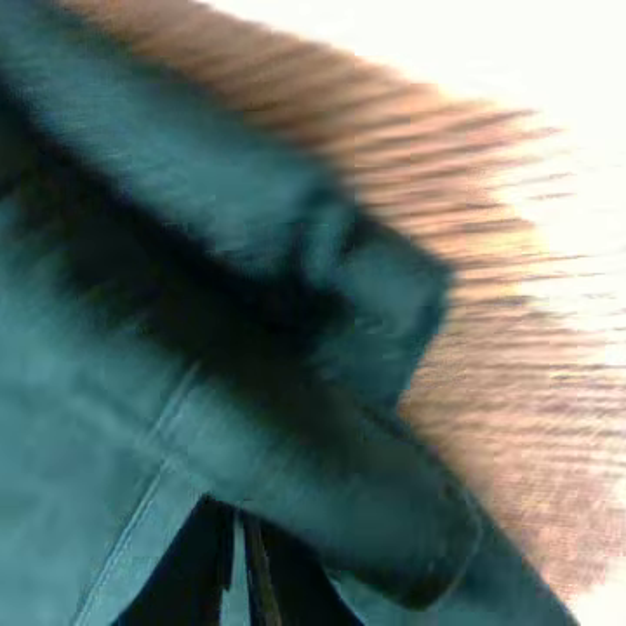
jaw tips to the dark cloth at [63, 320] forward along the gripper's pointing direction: 0.03 meters
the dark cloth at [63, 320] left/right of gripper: left
